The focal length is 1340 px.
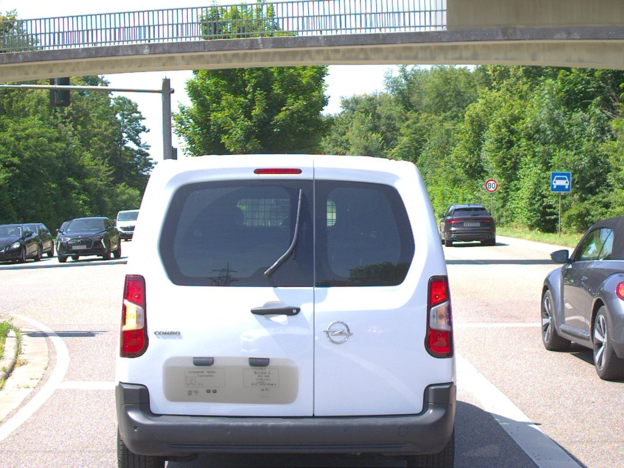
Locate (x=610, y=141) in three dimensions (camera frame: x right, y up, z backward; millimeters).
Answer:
(12759, 3937, -56889)

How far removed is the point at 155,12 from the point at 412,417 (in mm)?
33051

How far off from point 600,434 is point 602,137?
49198 mm

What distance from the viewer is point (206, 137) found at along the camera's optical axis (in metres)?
50.0

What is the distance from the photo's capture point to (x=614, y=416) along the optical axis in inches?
394

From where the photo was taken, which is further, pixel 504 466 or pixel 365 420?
pixel 504 466

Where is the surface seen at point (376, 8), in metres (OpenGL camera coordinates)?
(1.76, 6.13, -36.57)

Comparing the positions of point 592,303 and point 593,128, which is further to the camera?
point 593,128

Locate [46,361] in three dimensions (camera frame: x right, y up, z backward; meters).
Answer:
(-2.68, -1.28, -13.52)

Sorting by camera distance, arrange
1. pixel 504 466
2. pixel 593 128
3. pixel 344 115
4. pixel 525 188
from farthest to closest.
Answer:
pixel 525 188
pixel 593 128
pixel 344 115
pixel 504 466

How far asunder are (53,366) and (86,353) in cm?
110

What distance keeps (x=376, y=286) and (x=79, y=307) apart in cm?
1514

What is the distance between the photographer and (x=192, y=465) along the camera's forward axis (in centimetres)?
695

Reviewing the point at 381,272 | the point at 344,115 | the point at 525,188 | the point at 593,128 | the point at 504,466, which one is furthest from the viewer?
the point at 525,188

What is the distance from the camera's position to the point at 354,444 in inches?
256

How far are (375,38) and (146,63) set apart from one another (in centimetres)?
732

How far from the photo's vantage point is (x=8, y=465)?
8.07 m

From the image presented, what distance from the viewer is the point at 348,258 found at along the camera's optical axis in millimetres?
6687

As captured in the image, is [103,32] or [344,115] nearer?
[103,32]

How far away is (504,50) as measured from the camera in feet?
119

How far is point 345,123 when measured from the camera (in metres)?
50.0

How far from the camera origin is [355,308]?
6.62 m

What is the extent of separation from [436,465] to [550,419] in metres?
3.13
